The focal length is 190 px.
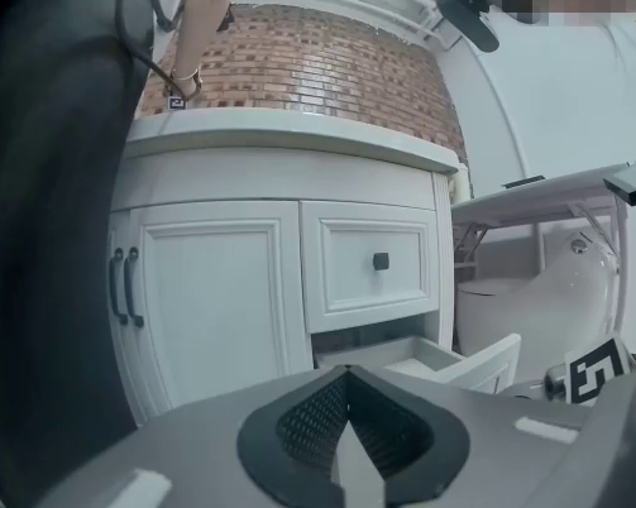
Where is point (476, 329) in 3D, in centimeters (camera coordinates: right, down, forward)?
(61.5, 28.8, 55.6)

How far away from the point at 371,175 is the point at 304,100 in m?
0.783

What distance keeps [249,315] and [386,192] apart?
32.0cm

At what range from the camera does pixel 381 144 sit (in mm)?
305

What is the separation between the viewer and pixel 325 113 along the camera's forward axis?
83.1 centimetres

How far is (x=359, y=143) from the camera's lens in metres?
0.302

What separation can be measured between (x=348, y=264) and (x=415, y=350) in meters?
0.268

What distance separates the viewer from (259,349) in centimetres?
28.2

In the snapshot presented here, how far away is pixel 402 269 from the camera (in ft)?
1.115

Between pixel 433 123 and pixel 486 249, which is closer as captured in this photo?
pixel 486 249

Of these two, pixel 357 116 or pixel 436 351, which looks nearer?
pixel 436 351

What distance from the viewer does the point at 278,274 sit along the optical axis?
29.6 cm

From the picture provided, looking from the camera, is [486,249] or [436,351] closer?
[436,351]

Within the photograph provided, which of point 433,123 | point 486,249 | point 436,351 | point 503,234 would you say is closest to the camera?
point 436,351

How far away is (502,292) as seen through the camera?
1.519 feet

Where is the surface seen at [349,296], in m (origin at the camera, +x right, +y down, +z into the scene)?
(0.053, 0.072, 0.317)

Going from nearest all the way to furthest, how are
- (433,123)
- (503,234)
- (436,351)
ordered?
(436,351) → (503,234) → (433,123)

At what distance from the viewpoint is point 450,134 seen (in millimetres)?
1025

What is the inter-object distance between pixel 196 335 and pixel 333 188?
0.325 meters

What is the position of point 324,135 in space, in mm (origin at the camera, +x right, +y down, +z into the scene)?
(6, -190, 286)

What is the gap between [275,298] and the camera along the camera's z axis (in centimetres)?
29.3

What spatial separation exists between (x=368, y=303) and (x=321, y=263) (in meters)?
0.111

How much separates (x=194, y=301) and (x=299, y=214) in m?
0.213
